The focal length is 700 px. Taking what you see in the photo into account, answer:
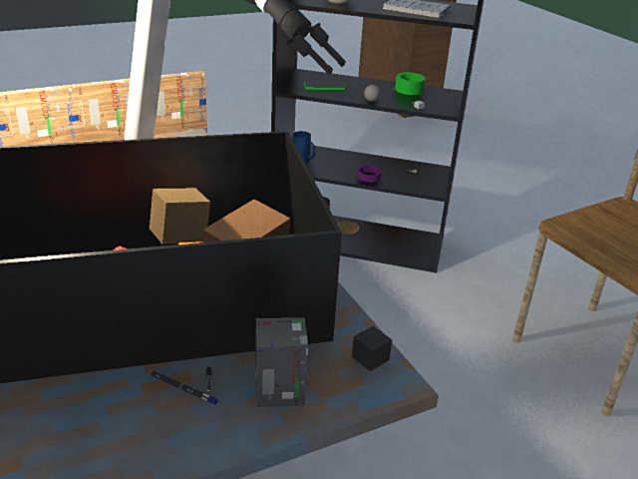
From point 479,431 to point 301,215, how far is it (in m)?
1.051

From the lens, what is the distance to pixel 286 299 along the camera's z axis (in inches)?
45.05

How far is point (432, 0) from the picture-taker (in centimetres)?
247.9

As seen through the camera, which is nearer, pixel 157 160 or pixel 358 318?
pixel 358 318

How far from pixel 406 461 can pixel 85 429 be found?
1130 millimetres

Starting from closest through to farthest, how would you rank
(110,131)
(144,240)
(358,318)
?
(358,318), (144,240), (110,131)

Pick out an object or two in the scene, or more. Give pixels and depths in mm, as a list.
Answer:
- pencil (182, 386): 1093 mm
- box (178, 215): 1132 mm
- block (371, 348): 1136 mm

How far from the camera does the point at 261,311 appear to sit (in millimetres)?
1144

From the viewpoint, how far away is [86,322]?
1.071m

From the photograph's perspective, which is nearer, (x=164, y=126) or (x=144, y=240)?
(x=144, y=240)

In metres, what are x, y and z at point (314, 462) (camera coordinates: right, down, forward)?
(-0.012, 0.606, 1.914)

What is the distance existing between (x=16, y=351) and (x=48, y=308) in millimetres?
93

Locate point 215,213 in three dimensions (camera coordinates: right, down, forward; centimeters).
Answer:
(-21.7, -5.5, 147.7)

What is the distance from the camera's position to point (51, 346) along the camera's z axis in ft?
3.537

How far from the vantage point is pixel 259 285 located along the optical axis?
1.116 meters

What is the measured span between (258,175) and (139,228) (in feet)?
0.884

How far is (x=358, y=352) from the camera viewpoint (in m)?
1.166

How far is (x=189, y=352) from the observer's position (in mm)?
1152
